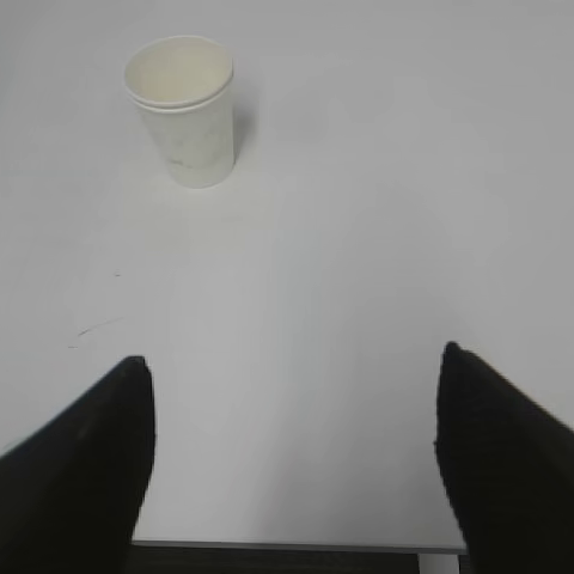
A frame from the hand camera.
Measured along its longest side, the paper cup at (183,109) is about 0.101 m.
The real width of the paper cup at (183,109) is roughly 0.063 m.
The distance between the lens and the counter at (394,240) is 0.402 m.
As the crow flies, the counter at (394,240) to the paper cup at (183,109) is 0.164 m.
